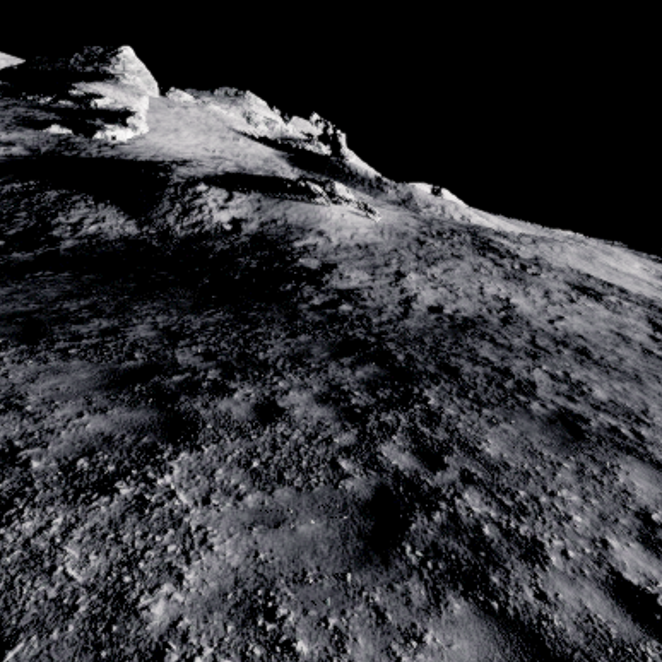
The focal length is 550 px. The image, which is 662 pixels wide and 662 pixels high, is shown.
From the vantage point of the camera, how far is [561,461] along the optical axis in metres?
6.34

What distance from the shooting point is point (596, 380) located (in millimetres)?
10367

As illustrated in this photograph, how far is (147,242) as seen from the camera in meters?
22.4

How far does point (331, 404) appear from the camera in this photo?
286 inches

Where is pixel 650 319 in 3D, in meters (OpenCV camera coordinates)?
(12.53, -0.50, 20.65)

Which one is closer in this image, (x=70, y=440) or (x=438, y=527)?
(x=438, y=527)

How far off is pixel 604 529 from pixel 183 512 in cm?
366

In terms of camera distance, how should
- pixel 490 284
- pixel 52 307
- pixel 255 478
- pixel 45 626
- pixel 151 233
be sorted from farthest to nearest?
pixel 151 233 > pixel 490 284 > pixel 52 307 > pixel 255 478 > pixel 45 626

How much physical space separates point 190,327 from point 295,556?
23.3 feet

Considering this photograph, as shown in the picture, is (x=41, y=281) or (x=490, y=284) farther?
(x=490, y=284)

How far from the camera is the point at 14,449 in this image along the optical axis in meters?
5.08

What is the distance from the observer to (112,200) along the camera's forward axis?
2708 cm

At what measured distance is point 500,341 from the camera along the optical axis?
12.7 meters

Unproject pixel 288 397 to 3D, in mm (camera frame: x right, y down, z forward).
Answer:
(-534, 845, 7304)

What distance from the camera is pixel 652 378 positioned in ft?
37.0

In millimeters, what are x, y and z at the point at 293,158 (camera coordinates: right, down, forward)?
(-4703, -22484, 69523)

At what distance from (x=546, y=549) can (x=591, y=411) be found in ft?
14.8

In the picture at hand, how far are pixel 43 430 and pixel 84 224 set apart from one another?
771 inches

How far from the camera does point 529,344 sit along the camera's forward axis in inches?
507

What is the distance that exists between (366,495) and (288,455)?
0.98 meters

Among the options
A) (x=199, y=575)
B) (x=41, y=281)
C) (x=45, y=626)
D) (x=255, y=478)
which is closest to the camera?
(x=45, y=626)

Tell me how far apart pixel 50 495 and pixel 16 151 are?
40.6 m

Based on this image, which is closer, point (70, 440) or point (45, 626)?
point (45, 626)
